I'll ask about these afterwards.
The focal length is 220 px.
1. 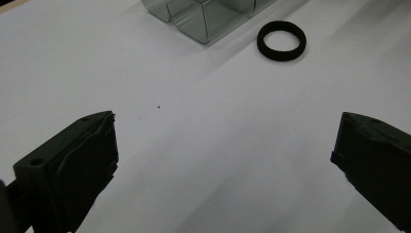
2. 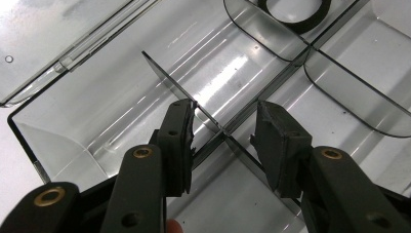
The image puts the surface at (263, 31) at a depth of 13 cm.
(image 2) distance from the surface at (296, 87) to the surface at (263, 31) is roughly 4 cm
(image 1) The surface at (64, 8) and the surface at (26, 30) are 6 cm apart.
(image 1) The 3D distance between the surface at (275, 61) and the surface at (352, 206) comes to 12 cm.
